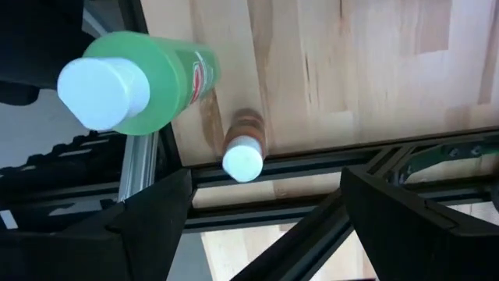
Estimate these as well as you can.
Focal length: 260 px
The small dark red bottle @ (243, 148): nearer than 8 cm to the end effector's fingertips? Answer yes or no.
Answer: Yes
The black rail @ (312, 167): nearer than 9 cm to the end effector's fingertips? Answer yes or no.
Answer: No
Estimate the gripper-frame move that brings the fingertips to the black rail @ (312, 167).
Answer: Right by 5.4 cm, then down by 6.1 cm, then forward by 13.8 cm
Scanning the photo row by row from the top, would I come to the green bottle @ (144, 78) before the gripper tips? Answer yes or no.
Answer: Yes
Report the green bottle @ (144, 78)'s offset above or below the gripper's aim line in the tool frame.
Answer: Up by 4.2 cm
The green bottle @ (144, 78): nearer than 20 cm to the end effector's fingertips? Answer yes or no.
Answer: Yes
